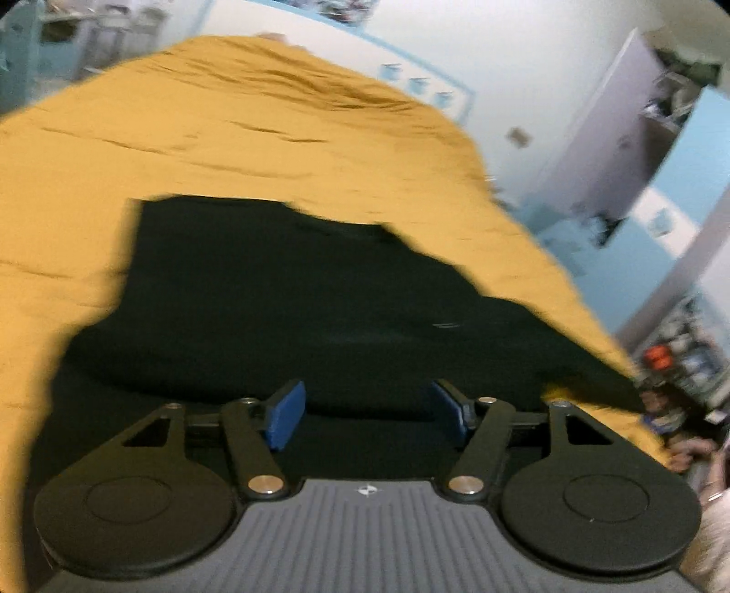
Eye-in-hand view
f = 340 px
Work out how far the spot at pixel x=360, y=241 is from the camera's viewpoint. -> 467 mm
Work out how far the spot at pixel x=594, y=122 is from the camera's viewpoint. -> 1365 mm
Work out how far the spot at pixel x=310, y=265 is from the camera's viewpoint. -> 375 mm
